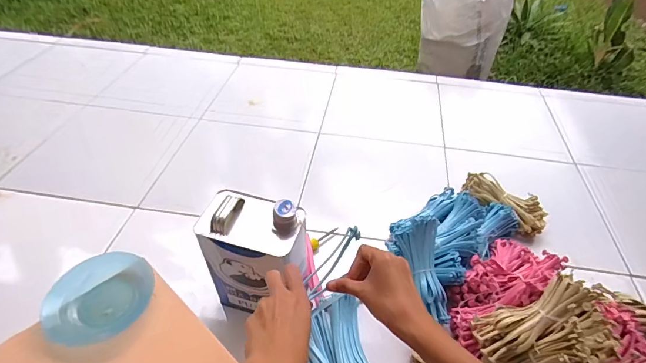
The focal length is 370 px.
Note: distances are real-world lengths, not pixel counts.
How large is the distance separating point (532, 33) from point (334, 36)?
3.512 feet

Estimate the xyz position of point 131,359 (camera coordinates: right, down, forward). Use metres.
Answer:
(-0.212, 0.198, 0.422)

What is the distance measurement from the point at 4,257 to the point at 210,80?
783mm

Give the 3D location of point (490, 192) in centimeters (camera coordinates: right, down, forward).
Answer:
(42.6, 2.9, 93.3)

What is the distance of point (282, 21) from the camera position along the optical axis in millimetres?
2216

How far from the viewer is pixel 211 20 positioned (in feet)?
7.167

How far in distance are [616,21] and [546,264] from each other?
1541mm

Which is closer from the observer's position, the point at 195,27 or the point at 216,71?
the point at 216,71

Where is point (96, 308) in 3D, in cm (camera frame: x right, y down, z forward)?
(-29.6, 16.6, 49.8)

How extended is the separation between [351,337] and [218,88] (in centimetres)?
97.4

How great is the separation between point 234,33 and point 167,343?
6.433ft

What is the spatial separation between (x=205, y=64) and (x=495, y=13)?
3.758 feet

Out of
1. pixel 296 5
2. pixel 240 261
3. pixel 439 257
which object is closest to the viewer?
pixel 240 261

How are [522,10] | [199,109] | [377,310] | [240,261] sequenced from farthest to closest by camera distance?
1. [522,10]
2. [199,109]
3. [240,261]
4. [377,310]

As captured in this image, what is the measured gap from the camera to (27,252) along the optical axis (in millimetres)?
1002

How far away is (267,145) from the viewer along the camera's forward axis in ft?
3.735

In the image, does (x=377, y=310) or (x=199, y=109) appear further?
(x=199, y=109)

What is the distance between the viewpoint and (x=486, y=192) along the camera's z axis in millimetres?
938

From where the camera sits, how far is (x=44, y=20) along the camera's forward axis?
6.673 ft

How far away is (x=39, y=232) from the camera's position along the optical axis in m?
1.015

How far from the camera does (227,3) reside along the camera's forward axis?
7.733 feet

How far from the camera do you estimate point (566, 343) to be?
541mm

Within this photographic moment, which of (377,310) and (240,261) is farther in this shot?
(240,261)
